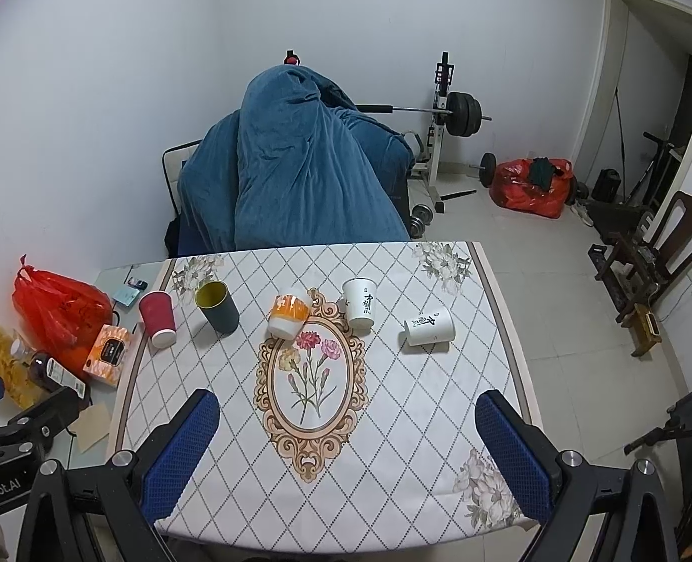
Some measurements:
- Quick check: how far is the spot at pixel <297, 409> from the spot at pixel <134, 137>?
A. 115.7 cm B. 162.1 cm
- A
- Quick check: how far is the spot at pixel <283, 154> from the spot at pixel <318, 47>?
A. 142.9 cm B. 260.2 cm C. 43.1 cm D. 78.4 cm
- A
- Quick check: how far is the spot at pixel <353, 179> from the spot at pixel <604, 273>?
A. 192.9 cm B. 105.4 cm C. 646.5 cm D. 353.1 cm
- A
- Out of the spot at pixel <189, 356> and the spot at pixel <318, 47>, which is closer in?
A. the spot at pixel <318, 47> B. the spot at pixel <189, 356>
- B
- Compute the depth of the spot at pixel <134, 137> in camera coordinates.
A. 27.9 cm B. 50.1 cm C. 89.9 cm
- C
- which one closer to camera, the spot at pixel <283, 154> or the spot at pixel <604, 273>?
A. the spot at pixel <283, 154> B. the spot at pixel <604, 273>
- A
